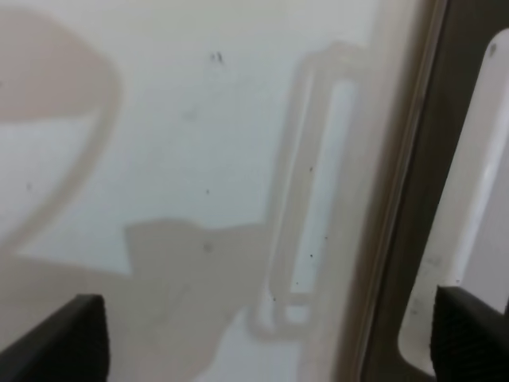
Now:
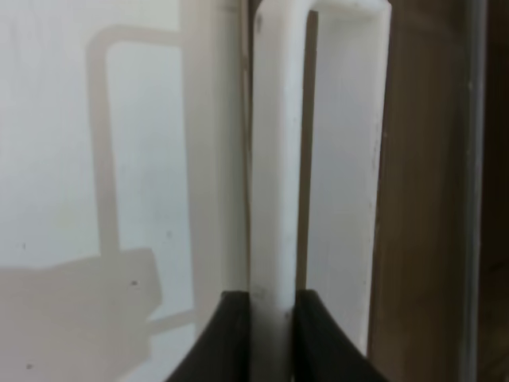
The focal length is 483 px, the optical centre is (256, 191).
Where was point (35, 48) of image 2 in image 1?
out of view
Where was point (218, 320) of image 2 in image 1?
on the gripper
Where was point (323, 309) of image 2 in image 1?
on the gripper
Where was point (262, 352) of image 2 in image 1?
moved
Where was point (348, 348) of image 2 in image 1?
on the gripper
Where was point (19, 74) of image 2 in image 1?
out of view
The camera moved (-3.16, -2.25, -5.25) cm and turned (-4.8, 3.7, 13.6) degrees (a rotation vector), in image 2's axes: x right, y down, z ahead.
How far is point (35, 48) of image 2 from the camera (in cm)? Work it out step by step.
In image 1: out of view, so can't triangulate
Estimated depth ≈ 14.3 cm
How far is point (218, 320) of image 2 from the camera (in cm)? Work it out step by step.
In image 1: it moves with the camera, so can't triangulate
Estimated depth ≈ 10.0 cm
